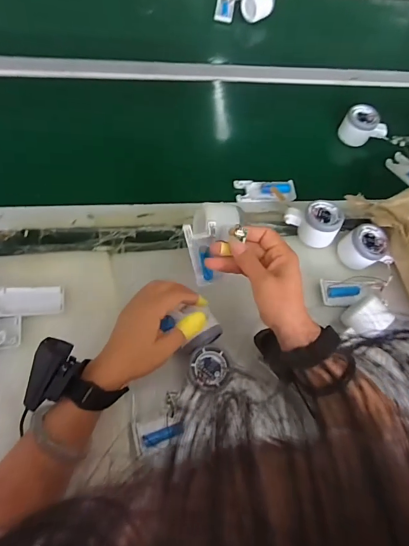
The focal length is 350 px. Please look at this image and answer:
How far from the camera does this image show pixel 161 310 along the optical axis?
388mm

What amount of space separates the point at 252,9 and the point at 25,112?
0.548 meters

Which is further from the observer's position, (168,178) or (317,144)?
(168,178)

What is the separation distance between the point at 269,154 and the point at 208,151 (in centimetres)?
14.2

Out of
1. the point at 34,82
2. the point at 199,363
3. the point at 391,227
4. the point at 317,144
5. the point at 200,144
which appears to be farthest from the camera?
the point at 200,144

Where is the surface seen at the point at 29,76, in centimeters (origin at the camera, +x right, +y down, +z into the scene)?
(-31.4, -35.3, 62.5)

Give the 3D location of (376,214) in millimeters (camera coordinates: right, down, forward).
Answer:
(261, -88, 526)

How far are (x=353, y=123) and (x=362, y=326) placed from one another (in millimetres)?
396

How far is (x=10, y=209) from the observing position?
21.85 inches

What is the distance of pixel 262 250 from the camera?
39.6 cm

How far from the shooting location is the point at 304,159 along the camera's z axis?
76.6 centimetres

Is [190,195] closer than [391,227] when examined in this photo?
No

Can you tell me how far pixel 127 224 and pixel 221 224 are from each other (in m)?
0.186

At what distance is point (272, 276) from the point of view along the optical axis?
1.202 ft

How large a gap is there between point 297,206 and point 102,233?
0.311 m

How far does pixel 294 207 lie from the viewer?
55.4cm

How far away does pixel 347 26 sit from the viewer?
96.0cm

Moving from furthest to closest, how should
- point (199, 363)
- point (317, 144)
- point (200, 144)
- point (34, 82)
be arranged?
point (200, 144), point (317, 144), point (34, 82), point (199, 363)

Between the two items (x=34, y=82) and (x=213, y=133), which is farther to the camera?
(x=213, y=133)

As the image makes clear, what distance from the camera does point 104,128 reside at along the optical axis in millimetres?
744

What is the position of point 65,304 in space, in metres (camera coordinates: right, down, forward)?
(-0.187, 0.043, 0.469)

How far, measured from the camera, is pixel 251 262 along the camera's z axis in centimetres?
37.5

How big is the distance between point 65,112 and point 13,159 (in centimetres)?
14.8
